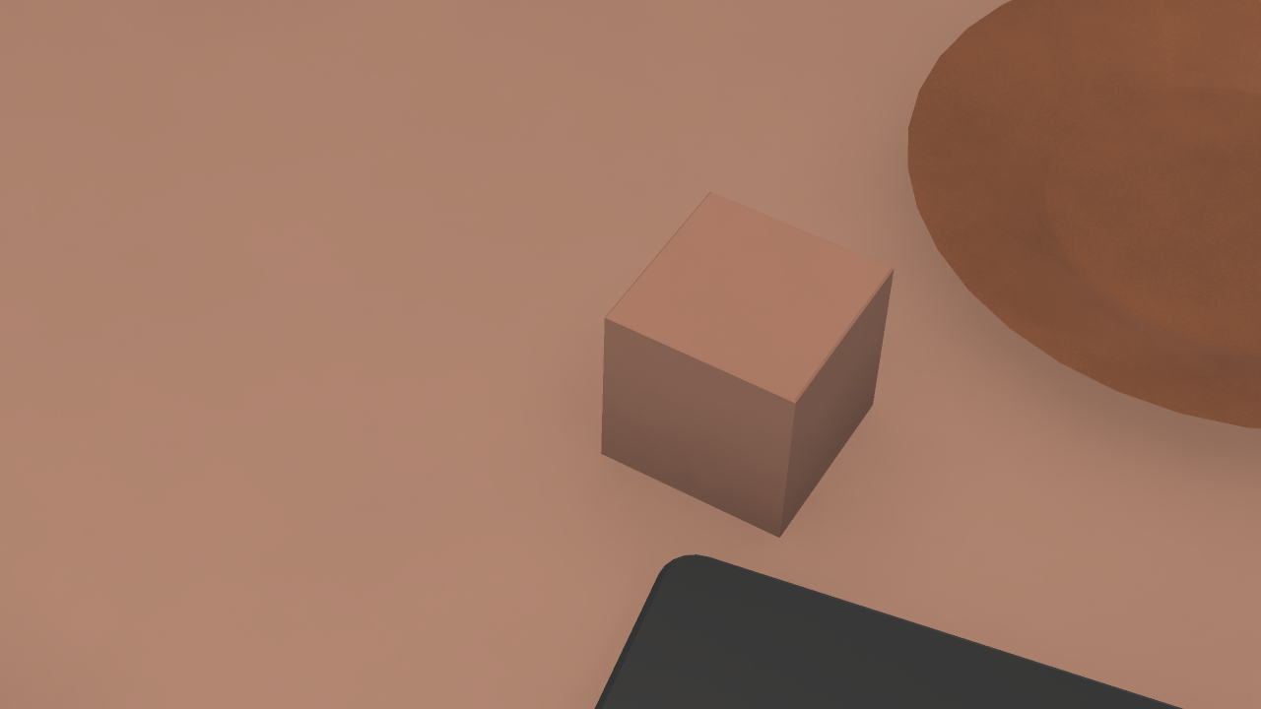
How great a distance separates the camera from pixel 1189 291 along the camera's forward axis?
622 mm

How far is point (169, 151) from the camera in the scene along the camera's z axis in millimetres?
655

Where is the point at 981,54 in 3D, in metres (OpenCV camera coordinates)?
(0.101, -0.086, 0.667)

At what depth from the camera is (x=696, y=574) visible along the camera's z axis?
21.41 inches

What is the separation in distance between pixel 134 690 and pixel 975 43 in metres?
0.30

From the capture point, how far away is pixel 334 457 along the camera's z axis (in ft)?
1.91

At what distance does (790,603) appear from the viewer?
53.9cm

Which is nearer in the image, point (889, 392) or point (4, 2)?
point (889, 392)

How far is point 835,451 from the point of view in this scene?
0.58 m

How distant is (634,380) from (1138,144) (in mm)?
190

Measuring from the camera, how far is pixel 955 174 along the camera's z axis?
635 mm

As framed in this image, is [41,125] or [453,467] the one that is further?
[41,125]

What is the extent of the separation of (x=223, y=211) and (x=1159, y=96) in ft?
0.89

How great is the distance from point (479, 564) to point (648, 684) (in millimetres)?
59

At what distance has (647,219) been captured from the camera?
64.1 cm

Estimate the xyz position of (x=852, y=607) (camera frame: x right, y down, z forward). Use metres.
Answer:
(0.051, 0.058, 0.539)

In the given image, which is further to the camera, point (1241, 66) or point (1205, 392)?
point (1241, 66)

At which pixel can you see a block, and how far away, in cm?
(743, 361), 53.7 cm
